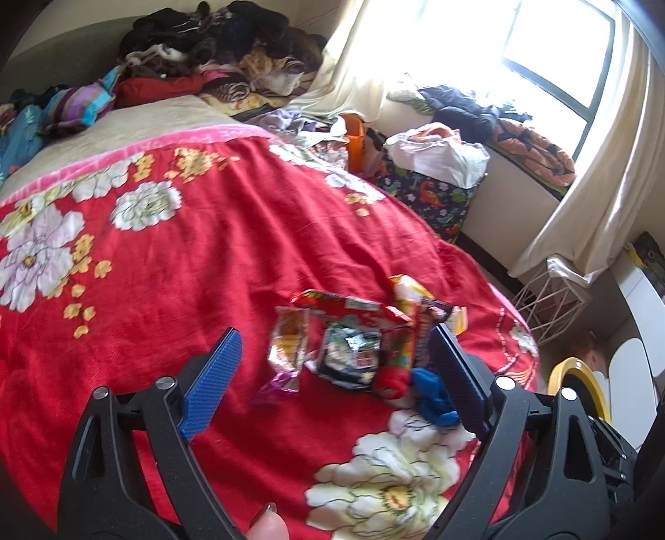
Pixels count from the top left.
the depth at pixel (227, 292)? 20.1 centimeters.
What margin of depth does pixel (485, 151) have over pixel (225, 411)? 90.2 centimeters.
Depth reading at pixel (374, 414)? 16.9 centimeters.
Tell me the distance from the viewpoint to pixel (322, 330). 19.8 centimeters.
